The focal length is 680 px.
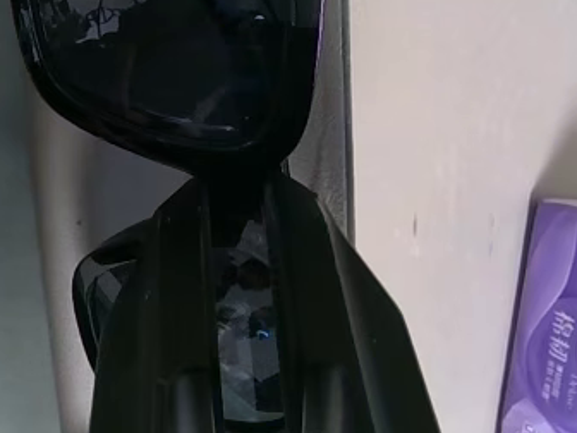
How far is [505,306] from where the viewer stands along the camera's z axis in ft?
0.844

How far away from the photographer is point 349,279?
0.332 ft

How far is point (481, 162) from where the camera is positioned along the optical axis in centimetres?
23.6

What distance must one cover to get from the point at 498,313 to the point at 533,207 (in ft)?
0.132

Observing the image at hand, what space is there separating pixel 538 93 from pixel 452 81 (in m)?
0.044

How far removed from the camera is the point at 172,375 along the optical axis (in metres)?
0.084

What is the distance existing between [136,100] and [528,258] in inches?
7.30

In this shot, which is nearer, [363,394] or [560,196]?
[363,394]

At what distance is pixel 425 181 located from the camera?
0.221 metres

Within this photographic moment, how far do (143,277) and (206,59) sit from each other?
4.0cm

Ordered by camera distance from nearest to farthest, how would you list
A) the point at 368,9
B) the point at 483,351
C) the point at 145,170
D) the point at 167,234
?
1. the point at 167,234
2. the point at 145,170
3. the point at 368,9
4. the point at 483,351

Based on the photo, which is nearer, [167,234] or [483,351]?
[167,234]

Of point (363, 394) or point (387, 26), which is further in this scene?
point (387, 26)

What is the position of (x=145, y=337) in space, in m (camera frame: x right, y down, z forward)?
(-0.019, 0.016, 0.089)

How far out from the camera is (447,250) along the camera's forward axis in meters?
0.233

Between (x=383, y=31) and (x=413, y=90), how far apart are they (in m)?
0.021

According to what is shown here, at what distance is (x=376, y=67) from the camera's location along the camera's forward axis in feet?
0.659

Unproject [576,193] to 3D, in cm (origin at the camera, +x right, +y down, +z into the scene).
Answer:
(10.7, -0.9, 27.2)

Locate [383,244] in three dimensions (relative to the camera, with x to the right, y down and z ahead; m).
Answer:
(0.029, 0.008, 0.215)

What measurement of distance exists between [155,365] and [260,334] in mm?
40

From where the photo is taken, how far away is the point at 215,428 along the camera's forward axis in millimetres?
83

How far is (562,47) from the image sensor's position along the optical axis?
0.253 meters

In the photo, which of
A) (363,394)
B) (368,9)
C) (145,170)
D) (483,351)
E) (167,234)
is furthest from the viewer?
(483,351)
